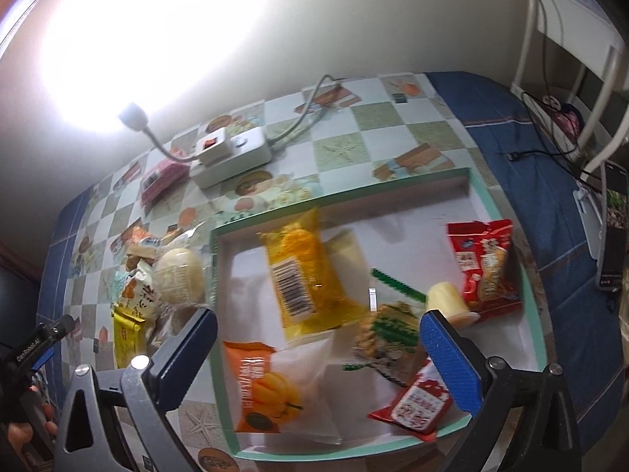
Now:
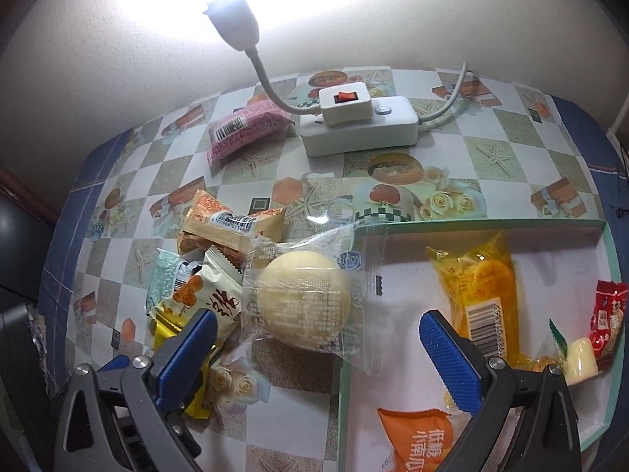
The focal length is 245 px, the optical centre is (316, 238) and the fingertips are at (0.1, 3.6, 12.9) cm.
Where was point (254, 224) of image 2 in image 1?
[162, 241]
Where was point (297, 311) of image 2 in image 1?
[170, 280]
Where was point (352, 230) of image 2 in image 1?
[209, 232]
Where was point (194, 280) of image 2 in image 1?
[132, 281]
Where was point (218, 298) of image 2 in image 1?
[146, 290]
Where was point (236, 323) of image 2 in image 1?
[158, 305]
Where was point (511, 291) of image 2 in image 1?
[311, 249]
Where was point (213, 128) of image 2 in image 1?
[142, 181]
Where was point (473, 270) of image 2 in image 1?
[279, 240]
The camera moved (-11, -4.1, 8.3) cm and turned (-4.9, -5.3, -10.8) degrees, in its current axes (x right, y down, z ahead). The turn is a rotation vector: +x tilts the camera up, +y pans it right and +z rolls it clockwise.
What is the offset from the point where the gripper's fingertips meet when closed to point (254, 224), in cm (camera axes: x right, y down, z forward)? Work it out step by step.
In image 1: (162, 241)
Lens distortion: too large to triangulate
Depth ≈ 18.5 cm
Right of the camera = (x - centre x) × depth / focal length = (254 - 316) × 18.5 / 245 = -4.7 cm
Down from the camera = (y - centre y) × depth / focal length = (224 - 238) × 18.5 / 245 = -1.1 cm
From the fingertips = (right, down, depth) - fingertips = (-4.7, -1.1, 18.5) - (0.1, 3.6, 12.9) = (-4.8, -4.7, 5.6) cm
Between the fingers? no
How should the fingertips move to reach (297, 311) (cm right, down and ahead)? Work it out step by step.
In image 1: (170, 280)
Lens distortion: too large to triangulate
Depth ≈ 12.6 cm
Right of the camera = (x - centre x) × depth / focal length = (297 - 316) × 12.6 / 245 = -1.0 cm
Down from the camera = (y - centre y) × depth / focal length = (311 - 238) × 12.6 / 245 = 3.8 cm
From the fingertips = (right, down, depth) - fingertips = (-1.0, 3.8, 12.6) - (0.1, 3.6, 12.9) = (-1.1, 0.2, -0.3) cm
Between the fingers? yes
